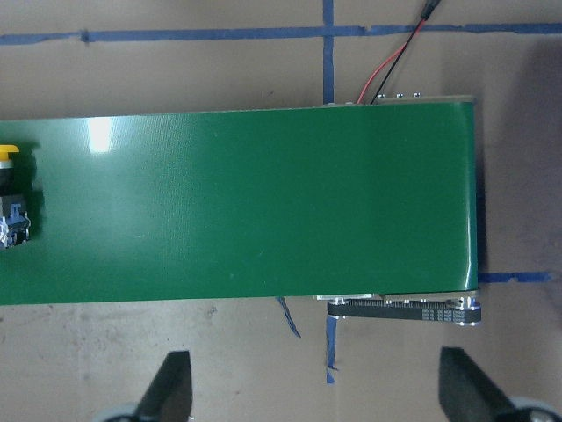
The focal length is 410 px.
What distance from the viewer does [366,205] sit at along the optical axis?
32.9cm

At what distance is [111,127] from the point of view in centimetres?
32.8

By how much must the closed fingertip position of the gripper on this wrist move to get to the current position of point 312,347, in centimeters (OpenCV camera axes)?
(1.7, 7.8, 24.4)

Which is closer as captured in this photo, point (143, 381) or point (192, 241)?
point (192, 241)

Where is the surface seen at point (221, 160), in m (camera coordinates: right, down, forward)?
(-0.049, -0.041, 0.328)

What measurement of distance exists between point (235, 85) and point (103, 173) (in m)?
0.15

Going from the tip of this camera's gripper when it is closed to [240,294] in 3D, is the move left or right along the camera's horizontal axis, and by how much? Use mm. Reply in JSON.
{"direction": "left", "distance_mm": 46}

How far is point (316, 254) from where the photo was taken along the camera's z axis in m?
0.33

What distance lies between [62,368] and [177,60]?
327 millimetres

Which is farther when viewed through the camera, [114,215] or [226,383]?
[226,383]

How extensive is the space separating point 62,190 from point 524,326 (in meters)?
0.44

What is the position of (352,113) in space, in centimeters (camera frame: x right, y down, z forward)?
(5.5, -7.7, 32.4)

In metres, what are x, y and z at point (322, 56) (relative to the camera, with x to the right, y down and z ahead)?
(0.038, -0.149, 0.393)

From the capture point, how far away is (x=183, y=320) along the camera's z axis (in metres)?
0.41

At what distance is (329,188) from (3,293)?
0.28 metres

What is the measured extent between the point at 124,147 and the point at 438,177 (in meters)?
0.25

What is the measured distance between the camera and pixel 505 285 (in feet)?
1.31

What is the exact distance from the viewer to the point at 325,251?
1.080ft

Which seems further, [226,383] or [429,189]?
[226,383]

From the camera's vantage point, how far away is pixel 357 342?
404 mm

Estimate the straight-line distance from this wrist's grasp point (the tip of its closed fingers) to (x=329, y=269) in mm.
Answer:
171

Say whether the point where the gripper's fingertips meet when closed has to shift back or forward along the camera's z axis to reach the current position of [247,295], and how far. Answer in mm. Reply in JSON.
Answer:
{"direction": "forward", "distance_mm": 169}

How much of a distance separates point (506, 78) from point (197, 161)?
30.4 centimetres

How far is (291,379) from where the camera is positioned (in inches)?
15.96

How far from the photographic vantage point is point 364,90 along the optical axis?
393 millimetres
